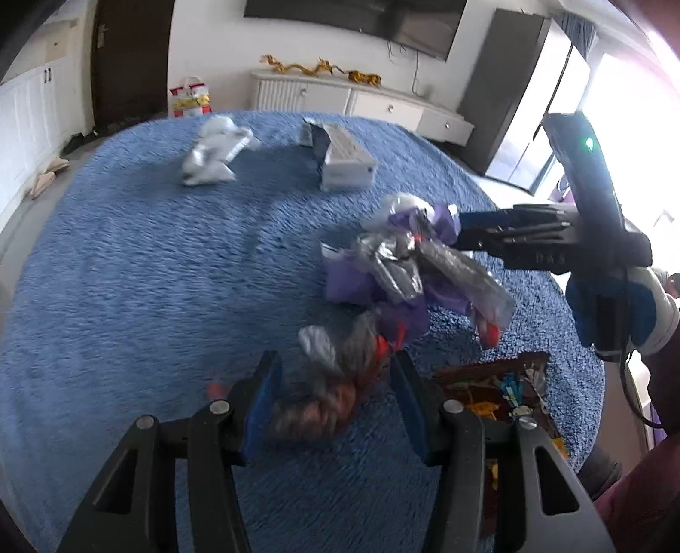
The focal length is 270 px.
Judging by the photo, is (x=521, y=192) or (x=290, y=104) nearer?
(x=290, y=104)

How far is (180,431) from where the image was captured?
0.06 meters

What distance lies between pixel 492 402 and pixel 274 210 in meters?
0.21

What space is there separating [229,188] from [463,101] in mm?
2533

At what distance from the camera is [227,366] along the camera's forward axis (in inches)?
4.86

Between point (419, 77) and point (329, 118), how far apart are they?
1.91 m

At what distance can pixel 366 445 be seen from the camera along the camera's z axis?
4.37 inches

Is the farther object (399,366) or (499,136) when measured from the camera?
(499,136)

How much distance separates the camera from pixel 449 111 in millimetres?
1764

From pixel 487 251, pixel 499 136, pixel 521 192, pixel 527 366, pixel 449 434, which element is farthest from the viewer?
pixel 521 192

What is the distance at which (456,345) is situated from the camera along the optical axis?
0.16 m

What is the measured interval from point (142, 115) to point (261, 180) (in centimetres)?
238.2

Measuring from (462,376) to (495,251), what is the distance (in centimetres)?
8.1

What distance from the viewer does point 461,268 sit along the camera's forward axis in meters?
0.14

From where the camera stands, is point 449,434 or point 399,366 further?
point 399,366

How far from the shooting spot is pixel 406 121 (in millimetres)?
1667

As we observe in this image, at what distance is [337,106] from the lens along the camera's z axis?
57.68 inches

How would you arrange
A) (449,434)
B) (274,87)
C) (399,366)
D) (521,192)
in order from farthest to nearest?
(521,192) > (274,87) > (399,366) > (449,434)

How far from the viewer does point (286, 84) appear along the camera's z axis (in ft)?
4.11

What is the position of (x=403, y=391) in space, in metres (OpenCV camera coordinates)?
(0.024, 0.043, 0.091)

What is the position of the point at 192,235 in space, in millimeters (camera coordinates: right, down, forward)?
(-111, -32, 176)

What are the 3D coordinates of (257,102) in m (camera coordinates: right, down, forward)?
(-0.489, -1.047, 1.283)

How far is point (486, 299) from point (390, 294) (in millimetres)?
59
